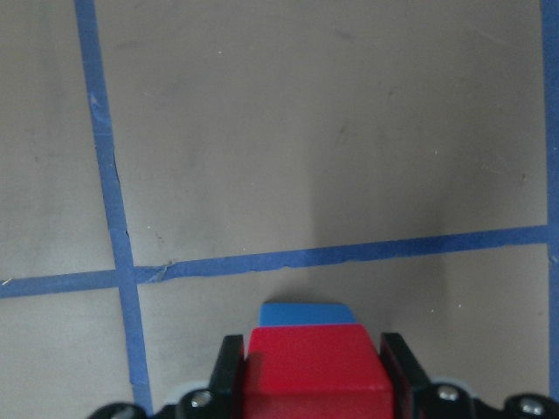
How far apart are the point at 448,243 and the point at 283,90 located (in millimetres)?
121

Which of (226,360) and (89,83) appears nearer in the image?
(226,360)

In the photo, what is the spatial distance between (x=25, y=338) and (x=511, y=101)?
291mm

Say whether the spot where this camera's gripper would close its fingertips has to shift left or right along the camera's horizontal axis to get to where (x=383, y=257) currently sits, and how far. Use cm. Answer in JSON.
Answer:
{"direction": "right", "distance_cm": 4.3}

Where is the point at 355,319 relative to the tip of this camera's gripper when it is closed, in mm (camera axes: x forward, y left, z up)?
(50, -27, 1)

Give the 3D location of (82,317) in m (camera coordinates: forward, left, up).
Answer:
(0.222, 0.109, -0.059)

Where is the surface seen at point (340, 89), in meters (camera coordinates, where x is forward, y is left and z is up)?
(0.210, -0.030, 0.062)

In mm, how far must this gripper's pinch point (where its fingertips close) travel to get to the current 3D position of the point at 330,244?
72

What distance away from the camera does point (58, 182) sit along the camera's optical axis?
213 mm

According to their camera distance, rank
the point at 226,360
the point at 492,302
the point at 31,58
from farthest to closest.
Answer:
the point at 492,302, the point at 31,58, the point at 226,360

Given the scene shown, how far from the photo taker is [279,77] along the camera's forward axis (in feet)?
0.683

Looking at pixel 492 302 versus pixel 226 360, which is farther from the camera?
pixel 492 302

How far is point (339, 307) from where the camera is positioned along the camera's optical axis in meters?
0.219

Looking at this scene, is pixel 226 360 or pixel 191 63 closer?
pixel 226 360

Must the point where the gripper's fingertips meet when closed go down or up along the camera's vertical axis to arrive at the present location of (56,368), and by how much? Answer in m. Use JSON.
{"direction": "down", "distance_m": 0.031}

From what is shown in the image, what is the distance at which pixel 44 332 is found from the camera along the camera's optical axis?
0.729 feet

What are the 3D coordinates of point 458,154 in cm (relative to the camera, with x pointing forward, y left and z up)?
(21.5, -9.3, 2.9)

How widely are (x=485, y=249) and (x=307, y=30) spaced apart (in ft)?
0.491

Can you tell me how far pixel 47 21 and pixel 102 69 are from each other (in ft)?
0.117

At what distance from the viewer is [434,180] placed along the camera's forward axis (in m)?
0.216

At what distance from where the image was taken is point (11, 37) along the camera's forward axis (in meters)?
0.203

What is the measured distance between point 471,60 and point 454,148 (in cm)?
4.6

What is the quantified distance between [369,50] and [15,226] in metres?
0.207

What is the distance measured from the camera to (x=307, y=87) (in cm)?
20.9

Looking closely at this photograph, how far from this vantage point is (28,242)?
21.6cm

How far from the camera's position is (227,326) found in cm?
22.4

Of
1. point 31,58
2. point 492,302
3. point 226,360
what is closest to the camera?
point 226,360
